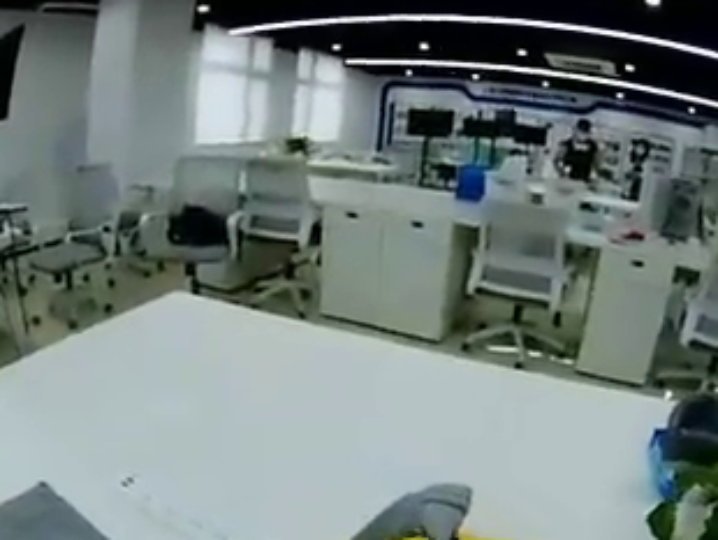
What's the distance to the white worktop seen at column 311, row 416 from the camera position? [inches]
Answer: 28.9 in.
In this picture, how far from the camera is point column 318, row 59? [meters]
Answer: 5.936 m.
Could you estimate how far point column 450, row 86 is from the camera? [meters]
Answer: 5.557 m.
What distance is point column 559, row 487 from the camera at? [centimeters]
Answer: 57.1 cm.
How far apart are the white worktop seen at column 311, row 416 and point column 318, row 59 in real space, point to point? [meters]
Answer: 5.998 m.
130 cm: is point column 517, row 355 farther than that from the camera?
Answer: Yes.
